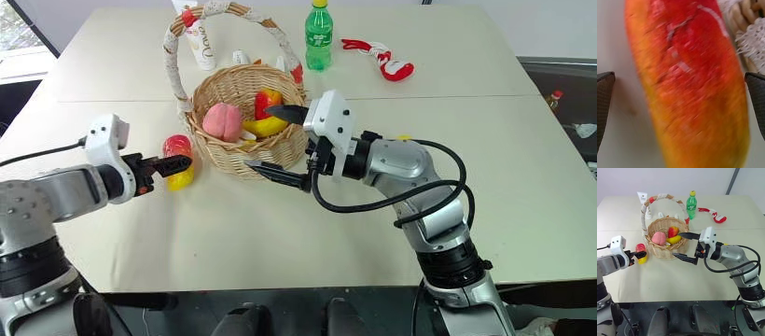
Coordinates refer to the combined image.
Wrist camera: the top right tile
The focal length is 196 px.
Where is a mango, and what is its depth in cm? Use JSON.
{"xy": [687, 70], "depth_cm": 7.5}
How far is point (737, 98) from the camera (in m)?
0.083
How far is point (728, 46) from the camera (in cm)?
8.7
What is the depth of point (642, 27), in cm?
7.9
